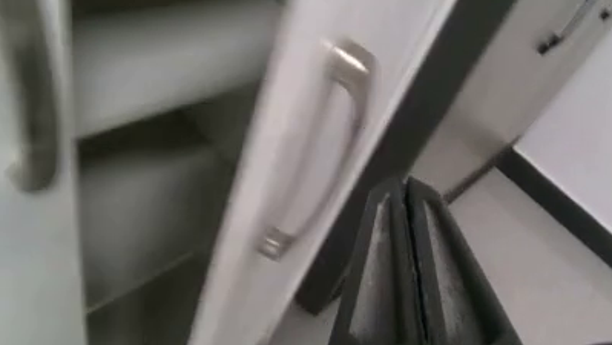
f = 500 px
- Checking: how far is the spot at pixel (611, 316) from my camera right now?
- 1061 mm
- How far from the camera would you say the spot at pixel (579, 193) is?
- 1146 mm
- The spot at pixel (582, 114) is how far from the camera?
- 1072 mm
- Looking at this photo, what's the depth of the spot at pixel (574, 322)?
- 1035 mm
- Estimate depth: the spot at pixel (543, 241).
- 1170 mm
